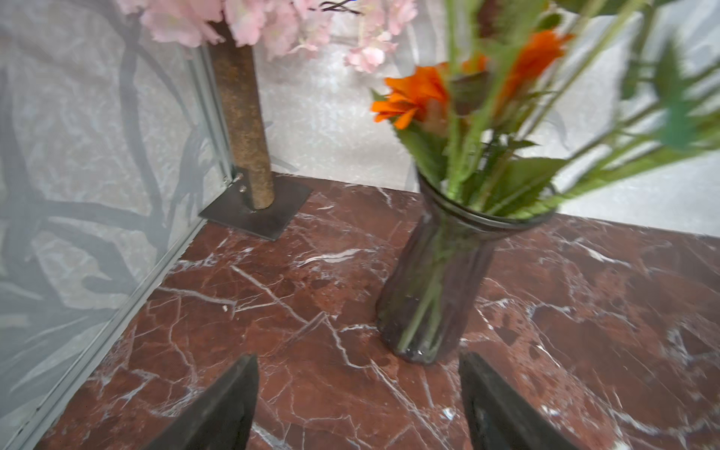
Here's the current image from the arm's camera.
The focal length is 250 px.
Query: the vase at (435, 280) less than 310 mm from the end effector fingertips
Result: yes
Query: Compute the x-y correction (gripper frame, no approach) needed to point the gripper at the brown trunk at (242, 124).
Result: left by 156 mm, up by 46 mm
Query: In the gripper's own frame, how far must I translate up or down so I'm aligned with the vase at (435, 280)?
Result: down by 49 mm
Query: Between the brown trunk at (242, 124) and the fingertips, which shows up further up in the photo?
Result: the brown trunk at (242, 124)
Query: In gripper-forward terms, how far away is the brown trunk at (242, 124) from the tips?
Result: roughly 298 mm
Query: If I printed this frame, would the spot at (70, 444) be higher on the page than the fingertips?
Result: no
